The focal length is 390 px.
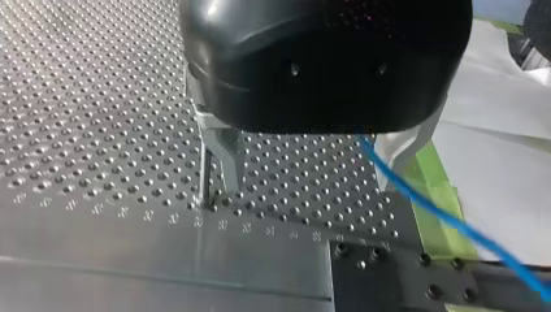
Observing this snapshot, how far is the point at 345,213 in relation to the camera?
35.9cm

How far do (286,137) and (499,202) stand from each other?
23.1 cm

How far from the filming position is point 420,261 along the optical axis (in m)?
0.33

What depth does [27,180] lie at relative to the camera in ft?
1.07

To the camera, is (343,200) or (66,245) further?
(343,200)

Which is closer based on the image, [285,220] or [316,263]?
[316,263]

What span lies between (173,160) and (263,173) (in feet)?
0.28

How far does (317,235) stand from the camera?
334mm

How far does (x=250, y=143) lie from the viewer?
40.7 cm

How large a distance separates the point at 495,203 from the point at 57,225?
1.322 feet

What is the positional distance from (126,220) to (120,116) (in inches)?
5.41

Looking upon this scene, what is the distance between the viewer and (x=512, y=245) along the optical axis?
0.37m

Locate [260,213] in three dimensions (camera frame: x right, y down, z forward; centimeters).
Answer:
(-1.7, 4.0, 34.3)

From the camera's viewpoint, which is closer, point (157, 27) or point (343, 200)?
point (343, 200)

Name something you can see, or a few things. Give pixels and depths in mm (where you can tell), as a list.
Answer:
- cable (441, 215)
- thin upright post (204, 176): 321 mm

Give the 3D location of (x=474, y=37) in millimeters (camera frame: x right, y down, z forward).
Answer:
(385, -259, 782)

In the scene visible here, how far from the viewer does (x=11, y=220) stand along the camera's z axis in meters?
0.30

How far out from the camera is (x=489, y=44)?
2.570 ft
